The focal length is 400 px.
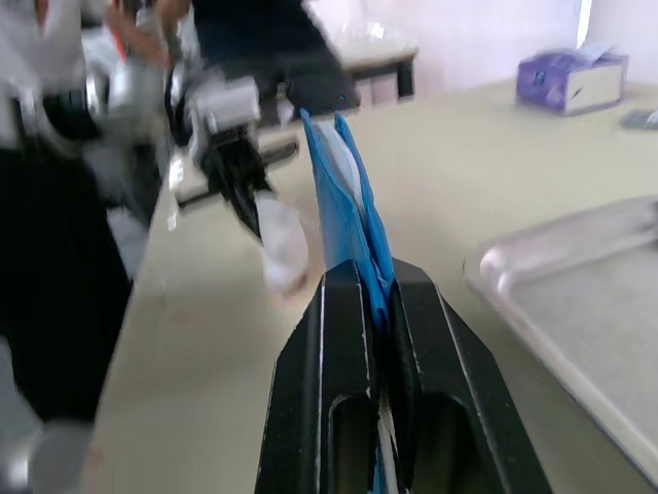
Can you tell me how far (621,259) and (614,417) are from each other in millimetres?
161

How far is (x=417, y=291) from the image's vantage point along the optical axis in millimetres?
72

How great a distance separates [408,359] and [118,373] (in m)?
0.288

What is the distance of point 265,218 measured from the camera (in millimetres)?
326

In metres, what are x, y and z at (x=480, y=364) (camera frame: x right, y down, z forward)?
(0.024, 0.019, 0.063)

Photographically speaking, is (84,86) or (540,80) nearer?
(84,86)

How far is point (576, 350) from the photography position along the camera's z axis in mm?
240

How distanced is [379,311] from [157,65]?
1.442 ft

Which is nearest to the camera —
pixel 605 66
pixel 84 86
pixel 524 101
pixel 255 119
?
pixel 255 119

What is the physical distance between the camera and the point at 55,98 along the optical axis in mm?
416

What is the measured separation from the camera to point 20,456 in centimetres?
35.5

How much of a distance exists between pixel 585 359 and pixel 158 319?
30.7 cm

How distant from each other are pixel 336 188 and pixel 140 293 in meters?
0.325

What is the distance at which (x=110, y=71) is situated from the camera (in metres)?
0.412

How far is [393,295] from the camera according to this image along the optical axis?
73mm

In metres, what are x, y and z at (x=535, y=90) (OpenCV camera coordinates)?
(0.329, -0.247, 0.640)

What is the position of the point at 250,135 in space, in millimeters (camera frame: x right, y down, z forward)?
(-67, -92, 342)

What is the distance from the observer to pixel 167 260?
16.21 inches

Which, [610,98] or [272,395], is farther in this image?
[610,98]

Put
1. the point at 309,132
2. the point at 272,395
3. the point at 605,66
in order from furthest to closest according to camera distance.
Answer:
1. the point at 605,66
2. the point at 309,132
3. the point at 272,395

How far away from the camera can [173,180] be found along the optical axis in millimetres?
712

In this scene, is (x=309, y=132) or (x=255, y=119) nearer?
(x=309, y=132)

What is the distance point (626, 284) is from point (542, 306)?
6.5 cm
